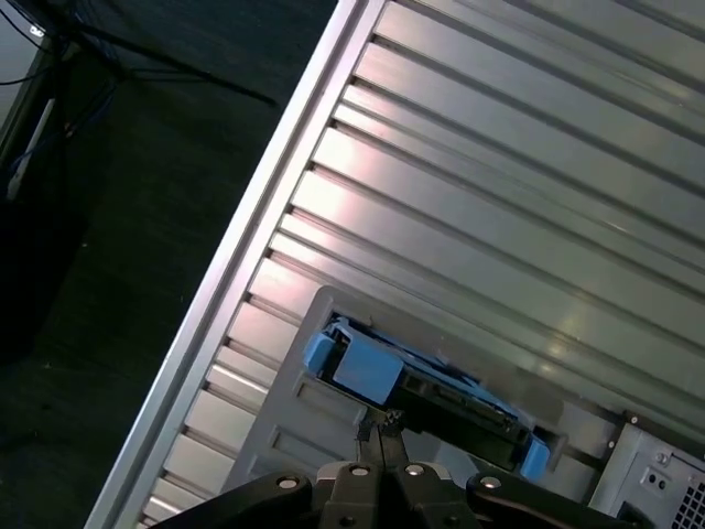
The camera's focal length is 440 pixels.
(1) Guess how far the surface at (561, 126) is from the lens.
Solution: 14.1 in
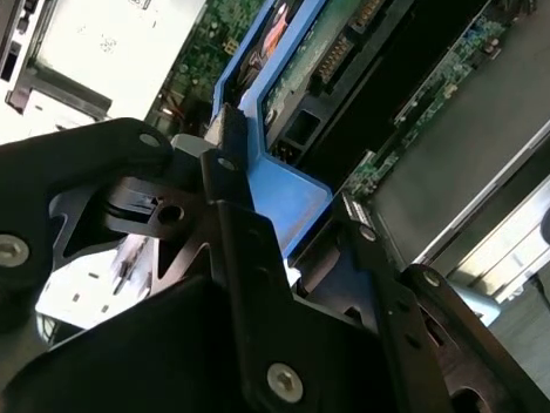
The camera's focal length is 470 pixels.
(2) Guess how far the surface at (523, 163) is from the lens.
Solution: 13.0 in
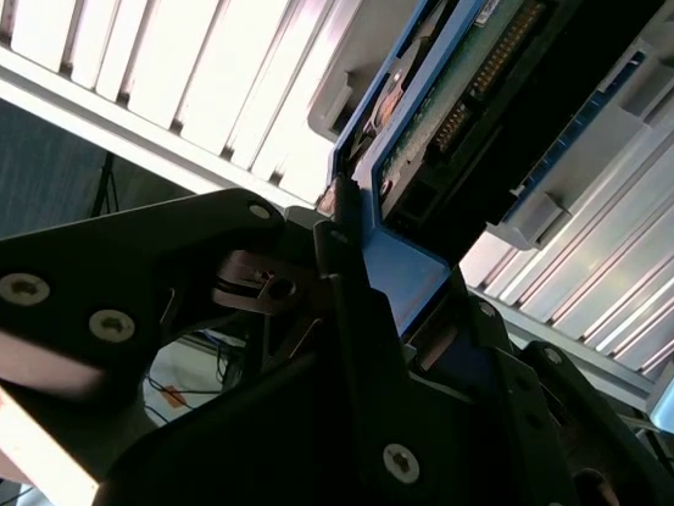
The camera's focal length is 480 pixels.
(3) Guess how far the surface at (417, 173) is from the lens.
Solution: 4.7 in
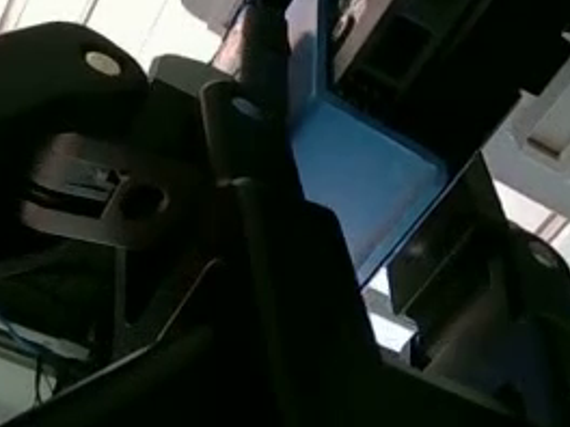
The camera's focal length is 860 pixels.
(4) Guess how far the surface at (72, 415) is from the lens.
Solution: 2.7 in
